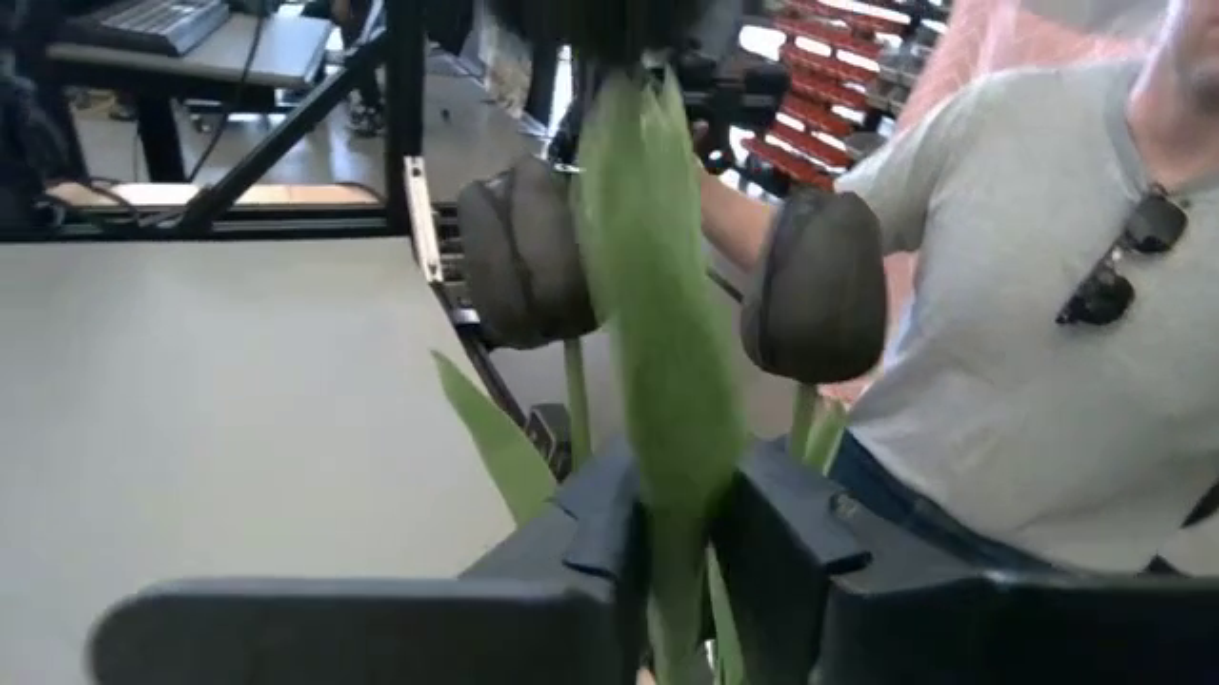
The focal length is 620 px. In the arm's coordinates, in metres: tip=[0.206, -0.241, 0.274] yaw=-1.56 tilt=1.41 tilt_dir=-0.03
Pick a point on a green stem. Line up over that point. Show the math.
Green stem: at (658, 362)
Where the gripper would land: below the picture
Offset right in the picture ≈ -0.011 m
Offset up in the picture ≈ -0.019 m (measured parallel to the ground, though from here the point appears above the landing spot)
Picture right, in the arm's axes = (cos(yaw), sin(yaw)) = (cos(-1.56), sin(-1.56)) = (0.011, -1.000)
Picture up, in the arm's axes = (-sin(yaw), cos(yaw)) = (1.000, 0.011)
Move = offset right * picture right + offset up * picture up = -0.011 * (0.011, -1.000) + (-0.019) * (1.000, 0.011) = (-0.019, 0.011) m
Target = tip + move = (0.206, -0.241) + (-0.019, 0.011) = (0.187, -0.230) m
Length of the move = sqrt((-0.019)^2 + 0.011^2) = 0.022 m
Already lined up (within 0.02 m)? 0.022 >= 0.02, so no
